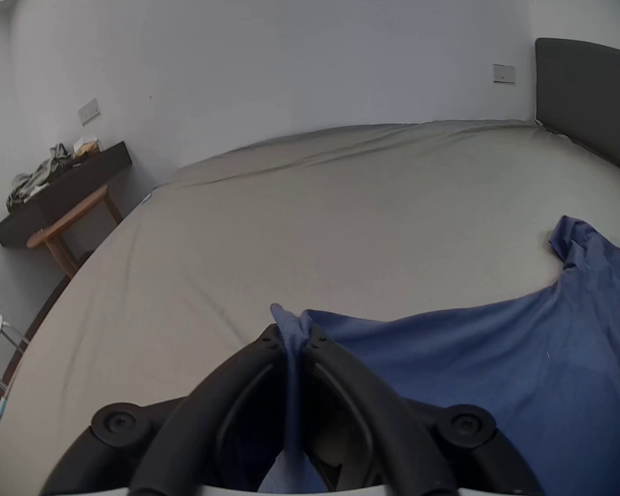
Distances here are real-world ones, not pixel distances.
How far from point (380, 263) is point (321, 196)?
0.247 metres

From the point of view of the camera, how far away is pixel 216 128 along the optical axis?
94.5cm

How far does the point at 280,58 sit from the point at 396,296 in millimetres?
974

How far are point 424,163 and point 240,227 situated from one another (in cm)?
50.7

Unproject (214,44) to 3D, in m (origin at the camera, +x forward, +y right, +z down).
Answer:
(0.700, -0.387, -0.835)

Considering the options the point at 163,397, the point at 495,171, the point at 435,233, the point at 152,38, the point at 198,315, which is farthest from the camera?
the point at 152,38

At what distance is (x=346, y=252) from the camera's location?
38.4cm

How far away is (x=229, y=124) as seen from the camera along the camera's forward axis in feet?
3.085

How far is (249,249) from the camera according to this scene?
43.2cm

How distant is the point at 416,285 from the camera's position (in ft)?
1.011

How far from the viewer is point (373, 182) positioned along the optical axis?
1.807 feet

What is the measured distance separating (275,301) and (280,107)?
887mm

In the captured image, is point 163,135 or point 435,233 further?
point 163,135

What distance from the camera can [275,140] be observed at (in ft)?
3.189

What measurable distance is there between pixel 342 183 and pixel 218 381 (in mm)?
552

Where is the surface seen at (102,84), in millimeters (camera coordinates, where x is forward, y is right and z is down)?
(709, -1049, -800)

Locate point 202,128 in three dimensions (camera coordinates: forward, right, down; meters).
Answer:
(0.940, -0.489, -0.542)

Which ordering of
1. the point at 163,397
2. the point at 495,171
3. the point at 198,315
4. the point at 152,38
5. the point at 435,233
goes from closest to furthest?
the point at 163,397, the point at 198,315, the point at 435,233, the point at 495,171, the point at 152,38

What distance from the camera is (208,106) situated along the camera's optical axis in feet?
2.882

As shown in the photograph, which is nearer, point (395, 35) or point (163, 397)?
point (163, 397)

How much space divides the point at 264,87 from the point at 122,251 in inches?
32.43

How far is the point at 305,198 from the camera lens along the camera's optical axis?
1.776 ft

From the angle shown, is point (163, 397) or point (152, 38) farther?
point (152, 38)
